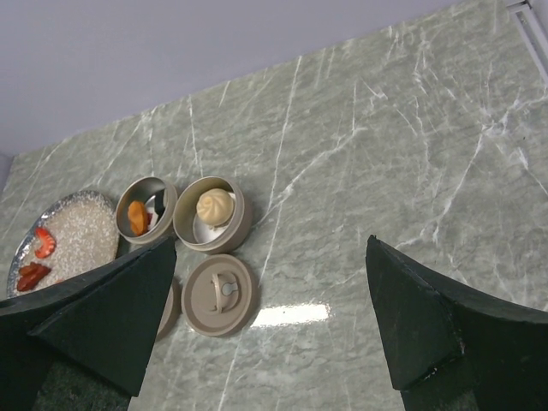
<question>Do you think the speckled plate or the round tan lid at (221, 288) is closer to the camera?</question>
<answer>The round tan lid.</answer>
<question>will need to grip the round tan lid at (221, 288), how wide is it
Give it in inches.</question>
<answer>5 in.</answer>
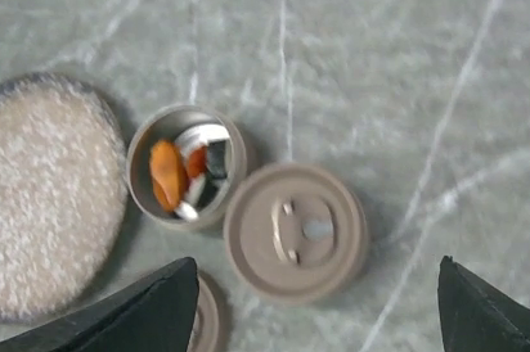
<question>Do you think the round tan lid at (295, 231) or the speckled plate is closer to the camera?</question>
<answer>The round tan lid.</answer>
